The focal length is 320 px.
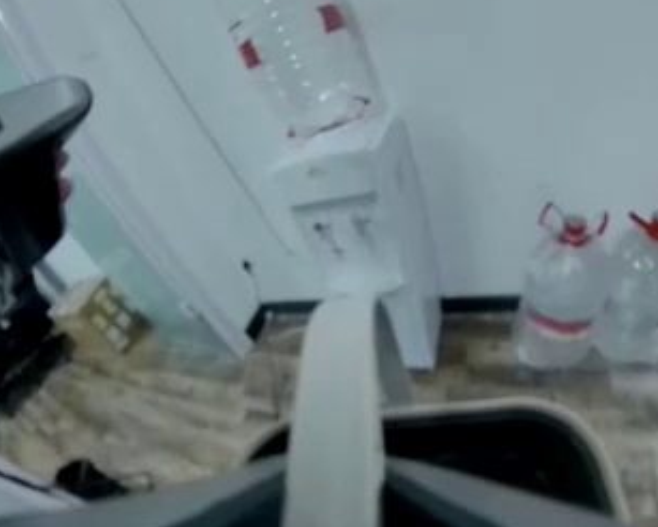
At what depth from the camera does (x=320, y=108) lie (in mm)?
724

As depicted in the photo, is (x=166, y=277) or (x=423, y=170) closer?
(x=423, y=170)

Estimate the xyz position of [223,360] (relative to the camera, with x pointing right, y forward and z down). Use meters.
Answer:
(-0.514, 1.479, 0.467)

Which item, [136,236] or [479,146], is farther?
[136,236]

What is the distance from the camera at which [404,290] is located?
0.845m

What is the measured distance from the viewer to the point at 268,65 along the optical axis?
629 mm

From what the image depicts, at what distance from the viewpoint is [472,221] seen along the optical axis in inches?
37.30

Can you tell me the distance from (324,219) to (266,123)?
38.9cm

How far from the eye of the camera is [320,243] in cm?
83.8

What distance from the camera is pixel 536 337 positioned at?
0.856m

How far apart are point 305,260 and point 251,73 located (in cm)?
73.8

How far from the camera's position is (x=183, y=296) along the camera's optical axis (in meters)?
1.228

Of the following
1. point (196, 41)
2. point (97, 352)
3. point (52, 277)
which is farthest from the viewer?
point (52, 277)

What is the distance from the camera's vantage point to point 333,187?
0.710 m

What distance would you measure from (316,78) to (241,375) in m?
1.195

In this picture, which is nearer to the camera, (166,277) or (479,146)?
(479,146)

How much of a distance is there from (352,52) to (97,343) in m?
2.274

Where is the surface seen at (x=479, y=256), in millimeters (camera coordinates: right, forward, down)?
(494, 1009, -31)

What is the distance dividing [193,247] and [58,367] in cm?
209.6

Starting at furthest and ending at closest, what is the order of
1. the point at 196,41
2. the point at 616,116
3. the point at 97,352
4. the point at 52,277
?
the point at 52,277, the point at 97,352, the point at 196,41, the point at 616,116

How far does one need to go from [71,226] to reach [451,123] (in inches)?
68.45

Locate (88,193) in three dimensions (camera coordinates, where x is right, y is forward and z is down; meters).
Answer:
(-0.869, 1.023, -0.271)

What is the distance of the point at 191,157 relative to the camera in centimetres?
111.6
